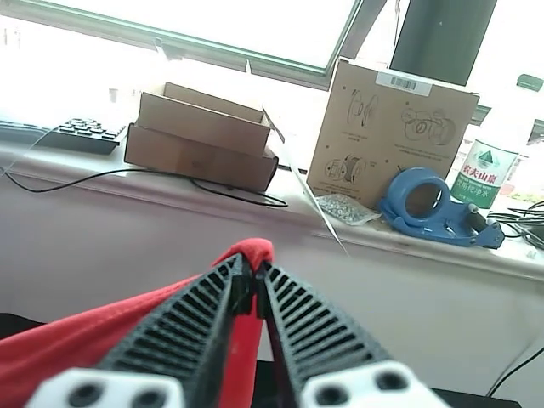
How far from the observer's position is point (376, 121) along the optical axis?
563mm

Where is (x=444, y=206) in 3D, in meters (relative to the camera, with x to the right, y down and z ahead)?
(0.259, 0.013, 0.565)

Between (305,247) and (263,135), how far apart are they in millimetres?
178

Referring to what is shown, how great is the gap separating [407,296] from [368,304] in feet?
0.192

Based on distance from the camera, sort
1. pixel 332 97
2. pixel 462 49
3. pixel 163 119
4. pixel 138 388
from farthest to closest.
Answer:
pixel 462 49 > pixel 332 97 > pixel 163 119 > pixel 138 388

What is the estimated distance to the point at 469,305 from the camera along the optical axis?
57.4cm

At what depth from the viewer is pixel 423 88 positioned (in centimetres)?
54.7

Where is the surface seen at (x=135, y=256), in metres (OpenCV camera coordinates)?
(-0.186, 0.083, 0.547)

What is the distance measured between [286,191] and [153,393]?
0.517 metres

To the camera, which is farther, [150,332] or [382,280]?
[382,280]

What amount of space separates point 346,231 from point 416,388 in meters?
0.465

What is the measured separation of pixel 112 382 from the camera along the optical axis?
0.242ft

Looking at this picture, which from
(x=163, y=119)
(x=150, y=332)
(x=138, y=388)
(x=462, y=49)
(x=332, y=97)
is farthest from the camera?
(x=462, y=49)

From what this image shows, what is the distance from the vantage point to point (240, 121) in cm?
47.0

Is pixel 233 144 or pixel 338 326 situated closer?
pixel 338 326

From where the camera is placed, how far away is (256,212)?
532 millimetres

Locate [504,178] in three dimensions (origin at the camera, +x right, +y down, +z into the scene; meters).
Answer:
(0.364, -0.029, 0.596)

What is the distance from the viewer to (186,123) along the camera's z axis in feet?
1.477

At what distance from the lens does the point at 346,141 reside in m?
0.574

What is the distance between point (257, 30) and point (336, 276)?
0.636 meters

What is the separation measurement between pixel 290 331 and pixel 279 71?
0.924 metres

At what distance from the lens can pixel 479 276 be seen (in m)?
0.560
